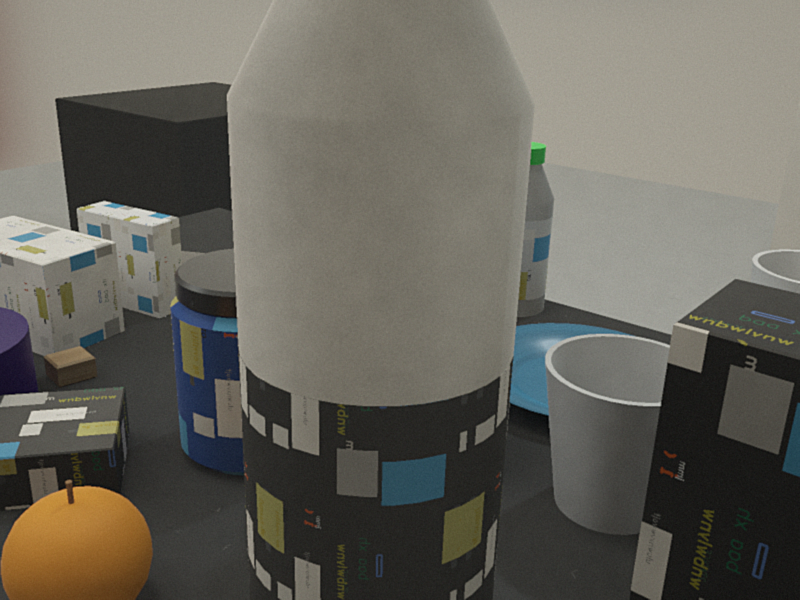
Input: distance camera the cup seen at x=604, y=428
Report lengths in centimetres.
Output: Approx. 40.2 centimeters.
Input: I'd like to know which is nearer the camera: the box seen at x=139, y=253 or the block seen at x=70, y=366.
Output: The block.
Input: which is deeper the point at x=44, y=227 or the point at x=467, y=538
Output: The point at x=44, y=227.
Input: Distance of the point at x=729, y=383 from the lens in centimetres?
Output: Approx. 28.2 centimeters.
Input: Is the point at x=389, y=483 more distant from the camera than 40 centimeters?
Output: No.
